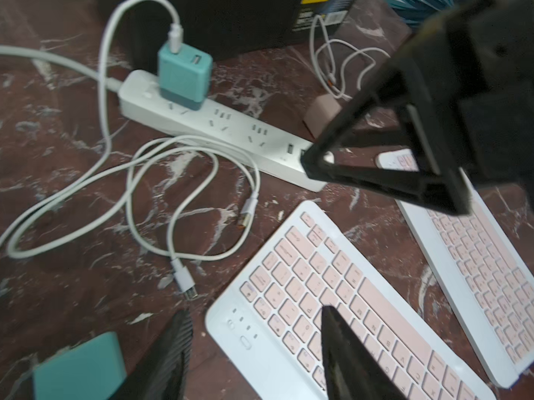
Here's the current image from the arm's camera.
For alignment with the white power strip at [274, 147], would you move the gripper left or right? right
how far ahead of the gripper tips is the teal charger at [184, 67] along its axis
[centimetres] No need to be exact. 16 centimetres
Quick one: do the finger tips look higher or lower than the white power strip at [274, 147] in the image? lower
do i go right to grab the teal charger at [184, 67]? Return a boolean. false
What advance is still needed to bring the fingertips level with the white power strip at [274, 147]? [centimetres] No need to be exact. 18 centimetres
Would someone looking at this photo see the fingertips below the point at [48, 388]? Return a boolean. false
